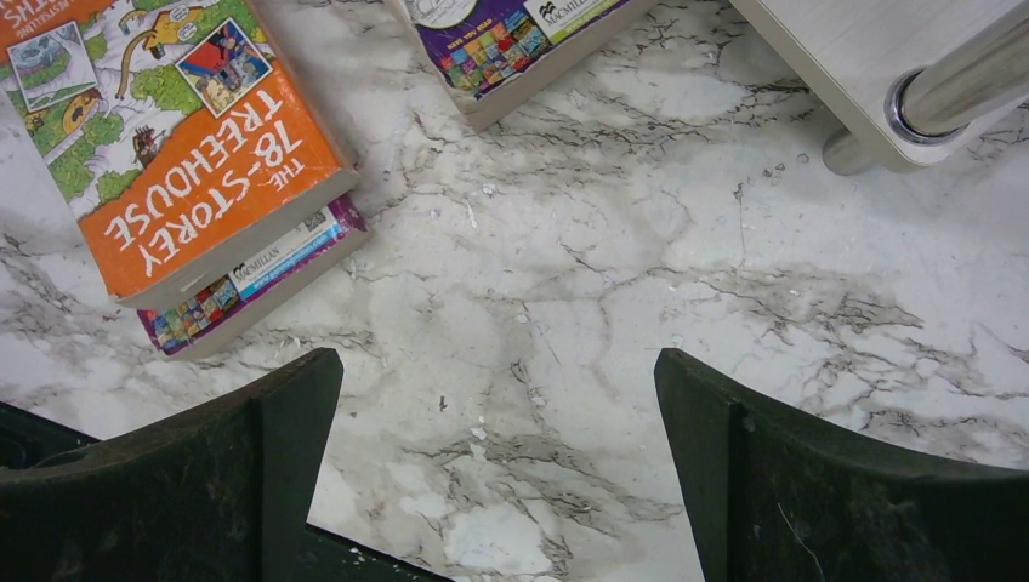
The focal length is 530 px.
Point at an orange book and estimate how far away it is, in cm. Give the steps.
Pixel: (194, 160)
Edge pixels: (52, 176), (268, 39)
Span in pixels = √((268 − 52)² + (176 − 39)²) = 256 px
Physical span ≈ 13.1 cm
Distance = focal length × physical span / span in pixels = 530 × 13.1 / 256 = 27.1 cm
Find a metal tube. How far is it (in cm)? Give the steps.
Pixel: (977, 79)
Edge pixels: (957, 48), (997, 106)
Span in pixels = √((997 − 957)² + (106 − 48)²) = 70 px
Physical span ≈ 2.3 cm
Distance = focal length × physical span / span in pixels = 530 × 2.3 / 70 = 17.4 cm
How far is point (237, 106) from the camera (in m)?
0.26
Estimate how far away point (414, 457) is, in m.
0.30
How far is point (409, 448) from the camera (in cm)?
29.7
